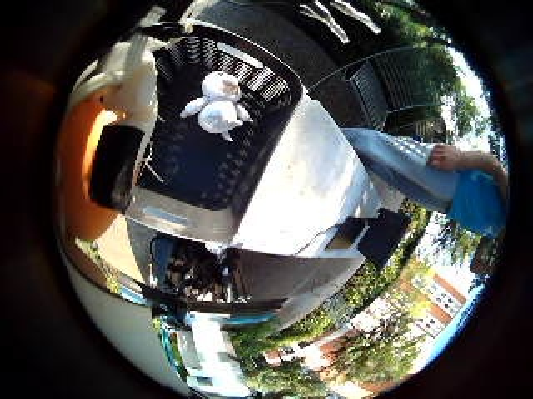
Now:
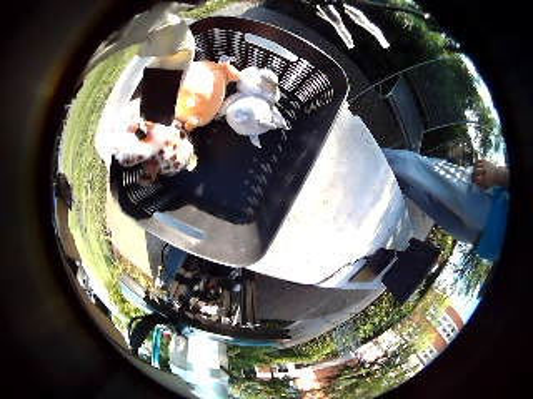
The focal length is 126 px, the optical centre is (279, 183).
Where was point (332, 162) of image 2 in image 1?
[293, 142]
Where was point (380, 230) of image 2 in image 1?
[346, 200]
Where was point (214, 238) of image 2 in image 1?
[195, 223]
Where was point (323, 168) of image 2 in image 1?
[285, 149]
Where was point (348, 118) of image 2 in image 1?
[308, 104]
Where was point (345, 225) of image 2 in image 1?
[311, 196]
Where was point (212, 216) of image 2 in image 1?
[192, 206]
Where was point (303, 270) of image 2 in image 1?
[280, 243]
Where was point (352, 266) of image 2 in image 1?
[325, 235]
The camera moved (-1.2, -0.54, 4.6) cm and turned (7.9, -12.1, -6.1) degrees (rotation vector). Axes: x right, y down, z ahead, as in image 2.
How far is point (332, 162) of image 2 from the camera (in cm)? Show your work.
Same point in image 1: (293, 142)
Lens distortion: small
With the camera's turn undone = (293, 142) rotated by (-7.9, 12.1, 6.1) degrees = (324, 162)
Shift in x = 324 − 332 = -8 px, too small to triangulate
Depth ≈ 32.1 cm
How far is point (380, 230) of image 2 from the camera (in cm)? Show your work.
Same point in image 1: (346, 200)
Lens distortion: too large to triangulate
Depth ≈ 45.9 cm
